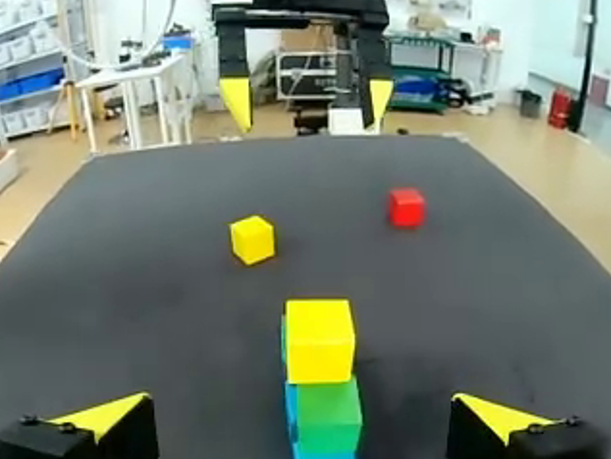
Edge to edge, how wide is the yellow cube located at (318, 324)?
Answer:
approximately 3.0 centimeters
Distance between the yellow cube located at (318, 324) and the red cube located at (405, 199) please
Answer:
approximately 27.6 centimeters
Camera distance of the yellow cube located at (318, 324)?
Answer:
approximately 18.4 centimeters
